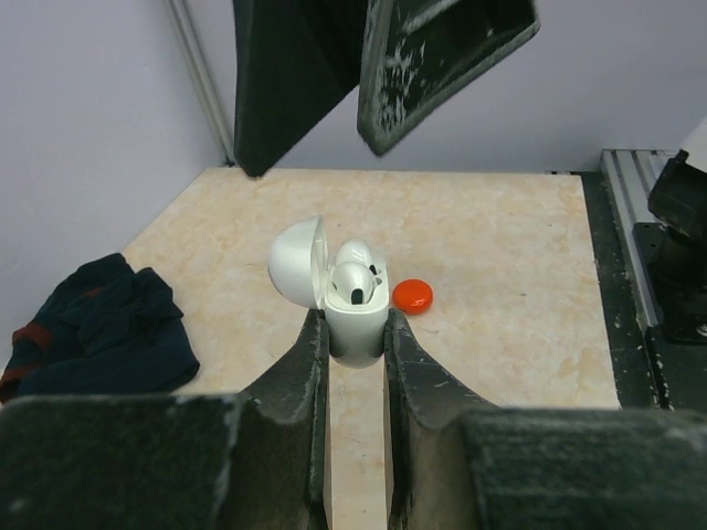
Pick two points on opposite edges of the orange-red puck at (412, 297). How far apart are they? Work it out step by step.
Actual size ≈ 4.4 cm
Edges: (412, 279), (412, 314)
Size in pixels = 314 - 279 = 35 px
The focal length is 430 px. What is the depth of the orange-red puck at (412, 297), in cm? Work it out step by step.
Distance = focal length * actual size / size in pixels = 430 * 4.4 / 35 = 54.1 cm
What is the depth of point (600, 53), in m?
0.630
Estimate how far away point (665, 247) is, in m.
0.482
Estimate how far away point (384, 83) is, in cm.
11.6
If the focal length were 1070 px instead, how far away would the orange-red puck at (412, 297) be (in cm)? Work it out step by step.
Distance = focal length * actual size / size in pixels = 1070 * 4.4 / 35 = 134.5 cm
